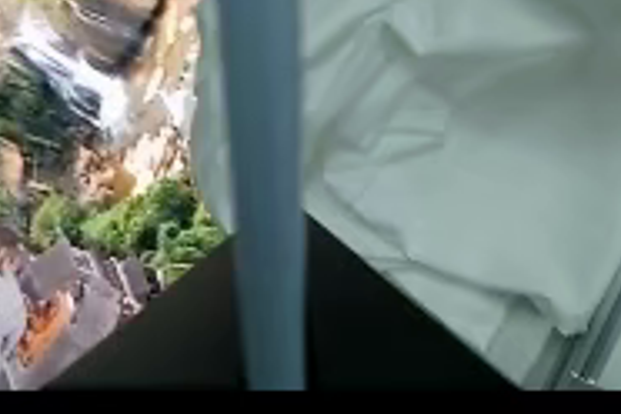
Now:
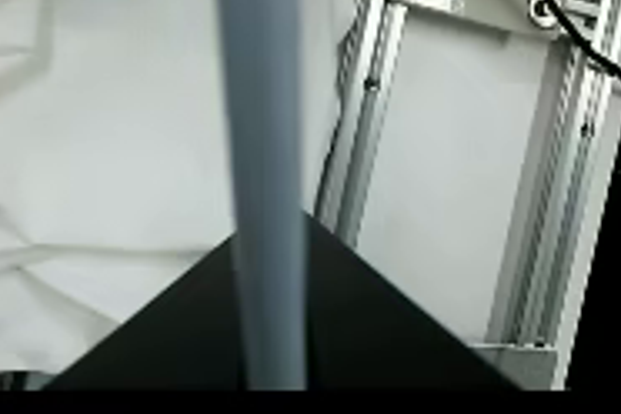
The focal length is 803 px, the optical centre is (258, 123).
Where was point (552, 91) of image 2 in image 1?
out of view
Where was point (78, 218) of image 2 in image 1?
[441, 252]
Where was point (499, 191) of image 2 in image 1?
out of view
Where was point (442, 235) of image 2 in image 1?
out of view
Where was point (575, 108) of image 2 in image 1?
out of view
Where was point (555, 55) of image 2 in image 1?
out of view
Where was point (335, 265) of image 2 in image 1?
on the gripper
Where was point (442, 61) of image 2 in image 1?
out of view
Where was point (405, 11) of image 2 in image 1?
out of view
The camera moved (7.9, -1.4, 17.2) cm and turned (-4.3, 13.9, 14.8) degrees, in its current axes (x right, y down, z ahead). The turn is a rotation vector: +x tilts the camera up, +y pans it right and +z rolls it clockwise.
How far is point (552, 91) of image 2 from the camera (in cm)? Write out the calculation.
Same point in image 1: out of view, so can't triangulate
Depth ≈ 42.8 cm
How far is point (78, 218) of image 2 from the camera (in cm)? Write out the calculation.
Same point in image 1: (441, 252)
Lens distortion: small
Without the rotation = (441, 252) rotated by (4.3, -13.9, -14.8) degrees = (263, 164)
Disparity in x = 263 - 78 = 185 px
Pixels from centre = 263 - 258 = 5 px
Depth = (focal length * move right - pixels from centre * move ahead) / disparity = (803 * 7.9 - 5 * 17.2) / 185 = (6343.7 - 86) / 185 = 6257.7 / 185 = 33.8 cm
